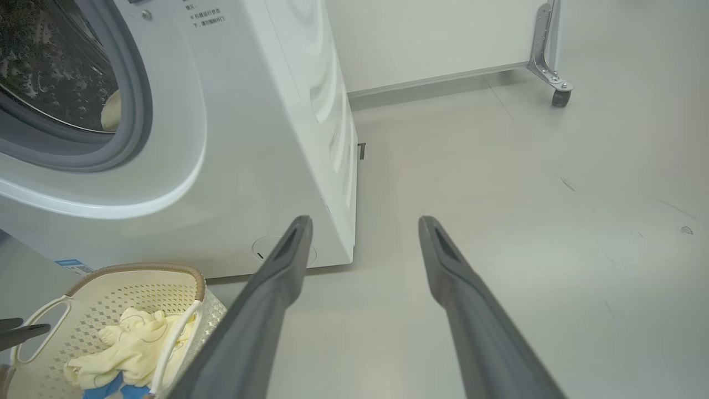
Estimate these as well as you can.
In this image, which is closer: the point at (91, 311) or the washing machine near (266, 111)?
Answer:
The washing machine near (266, 111)
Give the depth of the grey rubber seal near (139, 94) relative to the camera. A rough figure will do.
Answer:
Roughly 0.30 m
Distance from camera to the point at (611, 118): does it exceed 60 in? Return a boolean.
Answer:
False
